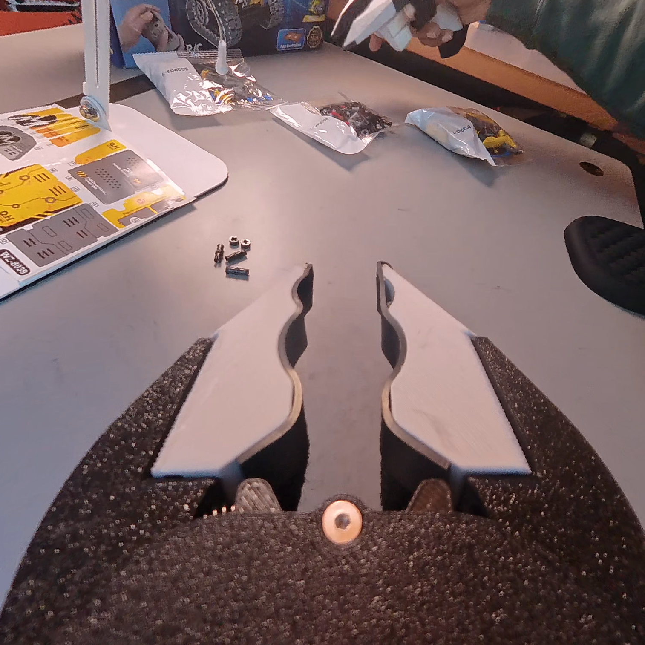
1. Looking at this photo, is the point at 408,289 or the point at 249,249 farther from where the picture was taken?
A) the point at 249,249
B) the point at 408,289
A
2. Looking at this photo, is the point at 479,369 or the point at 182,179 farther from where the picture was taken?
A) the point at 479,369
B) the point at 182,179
B
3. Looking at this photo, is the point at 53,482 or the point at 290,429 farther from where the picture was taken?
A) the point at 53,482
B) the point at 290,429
A
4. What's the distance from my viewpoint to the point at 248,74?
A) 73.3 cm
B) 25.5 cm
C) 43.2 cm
C
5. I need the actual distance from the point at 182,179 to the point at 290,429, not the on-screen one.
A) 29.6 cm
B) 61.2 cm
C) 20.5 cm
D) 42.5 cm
A
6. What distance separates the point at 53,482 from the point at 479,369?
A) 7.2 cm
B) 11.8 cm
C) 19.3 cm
C
